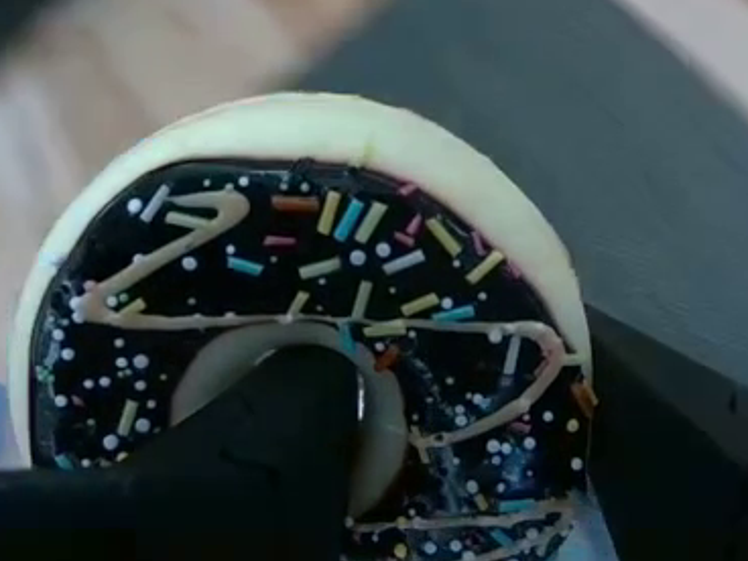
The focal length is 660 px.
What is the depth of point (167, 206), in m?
0.07
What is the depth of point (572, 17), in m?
0.31
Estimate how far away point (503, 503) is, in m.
0.08
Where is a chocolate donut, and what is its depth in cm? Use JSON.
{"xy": [218, 242], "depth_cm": 7.5}
